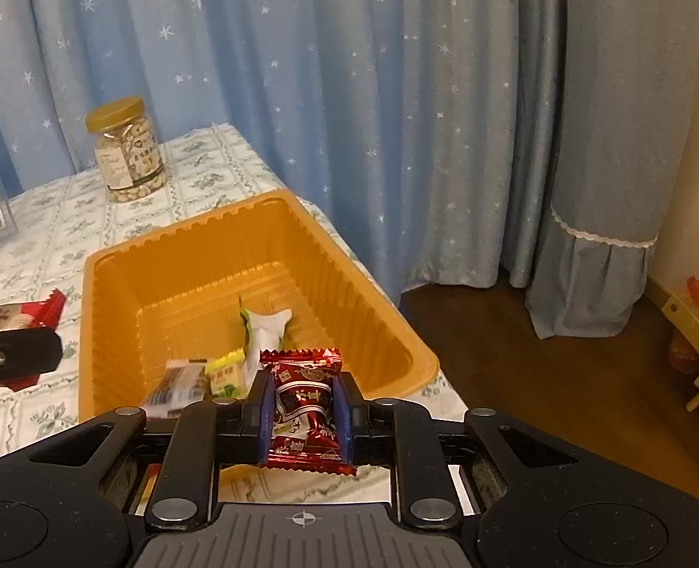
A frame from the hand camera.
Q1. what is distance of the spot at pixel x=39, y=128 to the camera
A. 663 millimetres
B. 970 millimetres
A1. A

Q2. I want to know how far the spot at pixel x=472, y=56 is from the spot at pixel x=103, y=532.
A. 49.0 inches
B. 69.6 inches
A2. A

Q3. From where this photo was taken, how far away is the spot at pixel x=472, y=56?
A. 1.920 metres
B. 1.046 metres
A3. B

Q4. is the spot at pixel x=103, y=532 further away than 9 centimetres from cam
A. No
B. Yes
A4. A

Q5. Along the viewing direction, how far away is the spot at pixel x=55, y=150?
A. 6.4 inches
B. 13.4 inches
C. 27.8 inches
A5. C

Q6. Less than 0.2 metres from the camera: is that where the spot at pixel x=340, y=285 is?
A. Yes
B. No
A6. B

